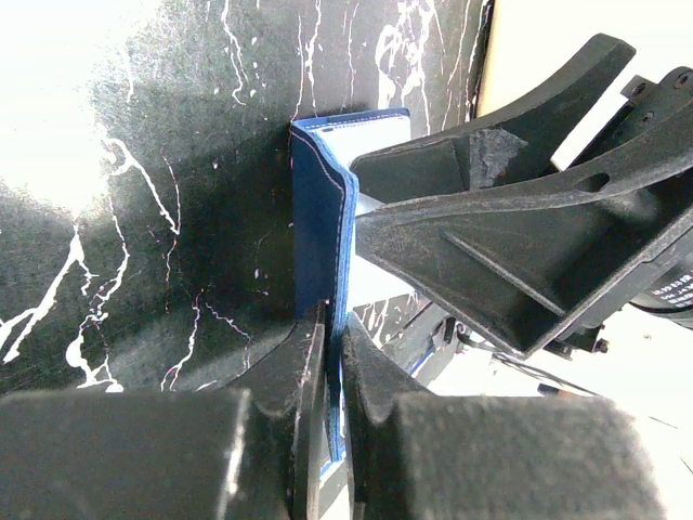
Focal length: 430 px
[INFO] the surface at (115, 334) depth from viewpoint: 134 millimeters
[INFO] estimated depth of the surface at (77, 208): 113 millimeters
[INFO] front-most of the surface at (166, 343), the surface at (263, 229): The surface at (166, 343)
